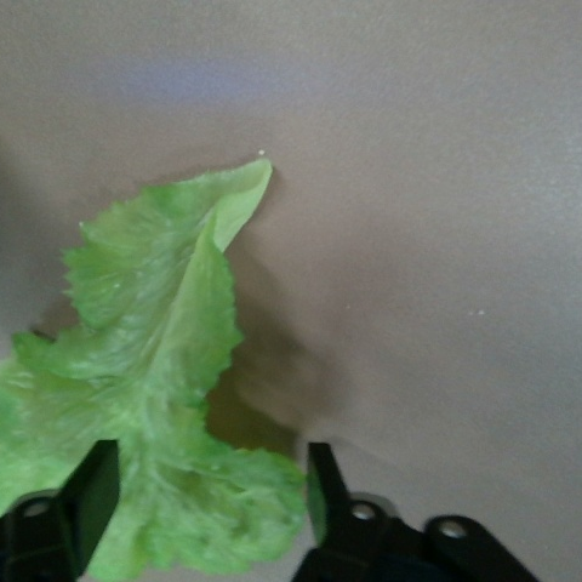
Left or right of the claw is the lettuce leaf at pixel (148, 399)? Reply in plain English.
In the photo, the lettuce leaf at pixel (148, 399) is found to the left of the gripper.
